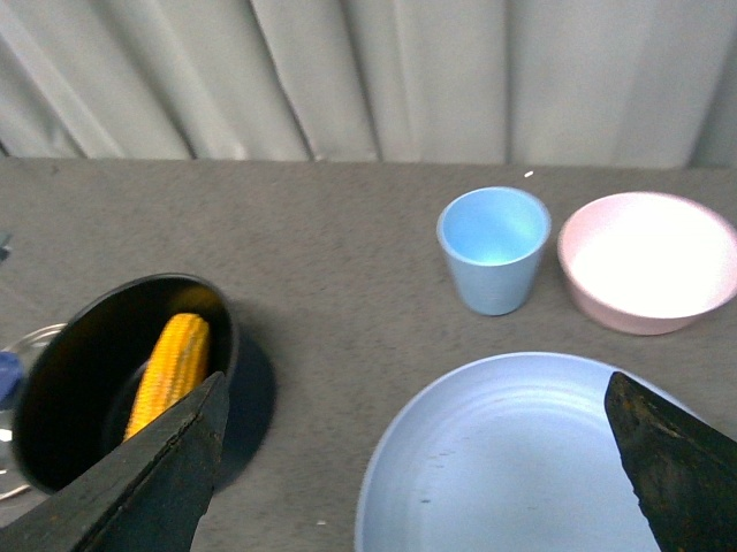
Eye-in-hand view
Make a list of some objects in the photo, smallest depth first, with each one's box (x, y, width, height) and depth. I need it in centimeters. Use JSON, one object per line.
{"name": "light blue plate", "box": [355, 353, 304, 199], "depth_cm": 30.9}
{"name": "black pot", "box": [13, 274, 228, 218], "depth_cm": 36.4}
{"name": "yellow corn cob", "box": [124, 314, 86, 126], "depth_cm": 37.1}
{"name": "blue cup", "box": [438, 187, 112, 128], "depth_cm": 37.4}
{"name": "pink bowl", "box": [557, 192, 180, 143], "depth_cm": 37.8}

